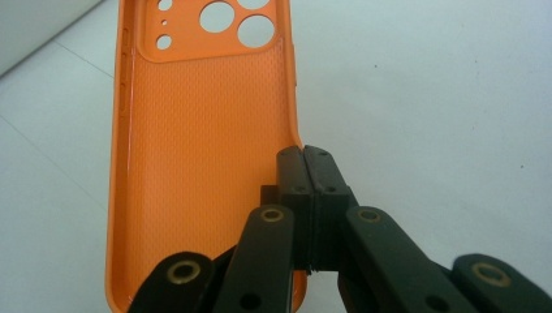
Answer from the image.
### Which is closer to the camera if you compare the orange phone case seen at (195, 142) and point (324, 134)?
orange phone case seen at (195, 142)

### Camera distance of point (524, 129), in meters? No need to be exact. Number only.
0.21

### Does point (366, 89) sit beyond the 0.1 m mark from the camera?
Yes.

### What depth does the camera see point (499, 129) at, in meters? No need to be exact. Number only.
0.21

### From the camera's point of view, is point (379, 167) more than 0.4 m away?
No.

